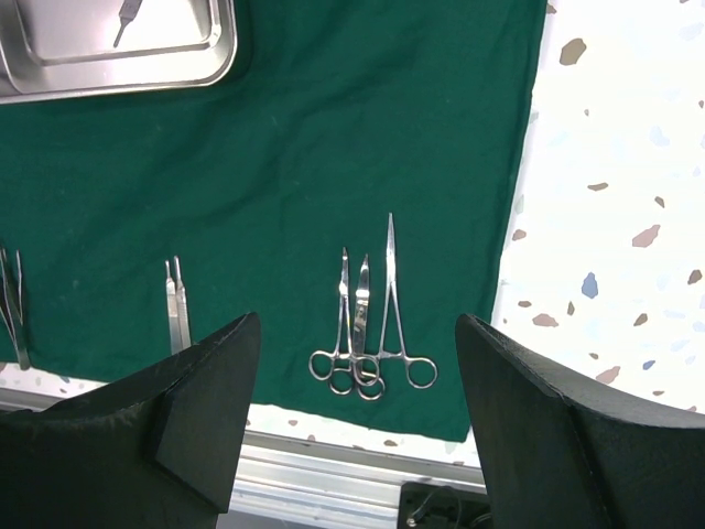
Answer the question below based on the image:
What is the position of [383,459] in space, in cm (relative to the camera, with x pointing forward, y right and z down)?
(42.5, 2.2, 18.4)

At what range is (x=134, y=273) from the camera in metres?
0.40

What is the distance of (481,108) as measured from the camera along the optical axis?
31.1 cm

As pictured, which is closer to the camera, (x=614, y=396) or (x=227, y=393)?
(x=614, y=396)

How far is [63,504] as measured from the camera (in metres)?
0.06

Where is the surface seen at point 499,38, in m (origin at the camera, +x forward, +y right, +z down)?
(0.295, 0.095, -0.161)

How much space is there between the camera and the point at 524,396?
87mm

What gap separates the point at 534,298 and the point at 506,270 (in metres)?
0.03

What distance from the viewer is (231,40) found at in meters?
0.32

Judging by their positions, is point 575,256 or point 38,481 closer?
point 38,481

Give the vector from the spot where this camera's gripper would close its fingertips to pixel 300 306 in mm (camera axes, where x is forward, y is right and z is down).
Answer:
(237, -53, 14)

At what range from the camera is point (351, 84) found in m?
0.32

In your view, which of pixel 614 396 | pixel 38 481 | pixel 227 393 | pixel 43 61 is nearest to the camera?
pixel 38 481

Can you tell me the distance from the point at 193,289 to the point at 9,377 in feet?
0.88

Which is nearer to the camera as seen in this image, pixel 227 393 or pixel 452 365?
pixel 227 393

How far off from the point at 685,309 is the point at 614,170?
0.13m

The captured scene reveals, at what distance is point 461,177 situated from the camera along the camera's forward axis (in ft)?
1.08

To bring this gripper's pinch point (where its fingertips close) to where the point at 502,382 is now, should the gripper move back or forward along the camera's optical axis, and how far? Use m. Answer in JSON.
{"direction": "back", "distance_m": 0.050}

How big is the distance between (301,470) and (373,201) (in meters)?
0.29

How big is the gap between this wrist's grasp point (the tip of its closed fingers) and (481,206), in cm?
21.5

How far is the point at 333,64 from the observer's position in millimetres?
319

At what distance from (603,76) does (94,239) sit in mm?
441

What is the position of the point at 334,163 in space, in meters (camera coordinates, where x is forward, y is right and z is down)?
(0.343, -0.021, -0.085)

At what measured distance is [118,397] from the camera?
7.7cm

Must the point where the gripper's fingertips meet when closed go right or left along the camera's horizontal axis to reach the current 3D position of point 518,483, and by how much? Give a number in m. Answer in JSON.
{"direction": "right", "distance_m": 0.034}

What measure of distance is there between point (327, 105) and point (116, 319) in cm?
29.2

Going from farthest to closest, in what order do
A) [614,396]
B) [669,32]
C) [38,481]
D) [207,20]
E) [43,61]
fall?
[43,61]
[207,20]
[669,32]
[614,396]
[38,481]
